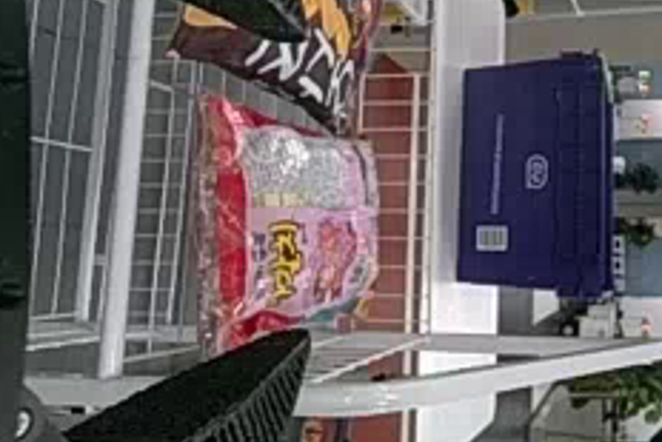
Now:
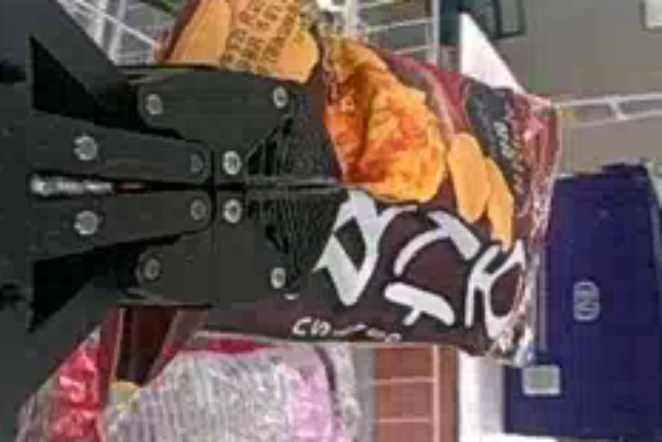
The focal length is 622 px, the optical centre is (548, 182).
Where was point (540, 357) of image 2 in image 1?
[492, 219]
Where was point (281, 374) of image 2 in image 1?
[334, 156]
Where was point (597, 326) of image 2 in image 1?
[544, 194]
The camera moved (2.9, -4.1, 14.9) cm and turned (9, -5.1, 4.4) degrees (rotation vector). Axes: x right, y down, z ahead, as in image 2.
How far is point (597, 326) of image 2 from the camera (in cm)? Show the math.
Same point in image 1: (544, 194)
Lens distortion: small
Corrected for the turn = (544, 194) rotated by (-9, 5.1, -4.4) degrees = (605, 291)
Disparity in y = 291 - 326 = -35 px
Pixels from centre = 291 - 182 = 109 px
Depth = (focal length * move down - pixels from centre * move ahead) / disparity = (622 * (-4.1) - 109 * 14.9) / (-35) = (-2550.2 - 1624.1) / (-35) = -4174.3 / (-35) = 119.3 cm
